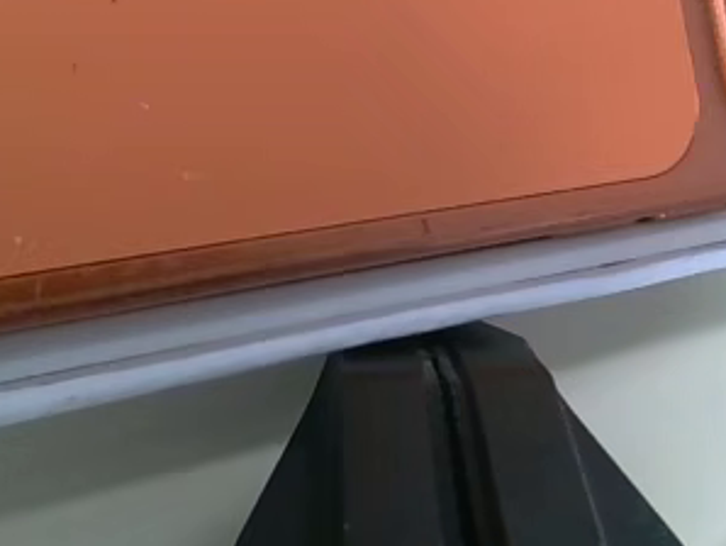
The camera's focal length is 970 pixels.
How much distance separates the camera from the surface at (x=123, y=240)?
approx. 7.3 cm

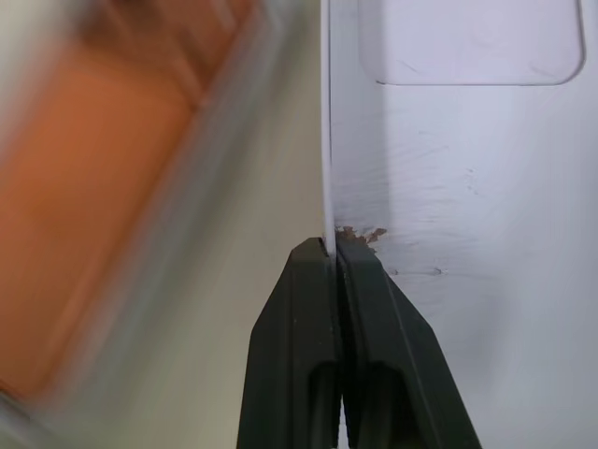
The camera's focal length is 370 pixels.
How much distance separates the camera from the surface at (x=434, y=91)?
approx. 12.1 cm

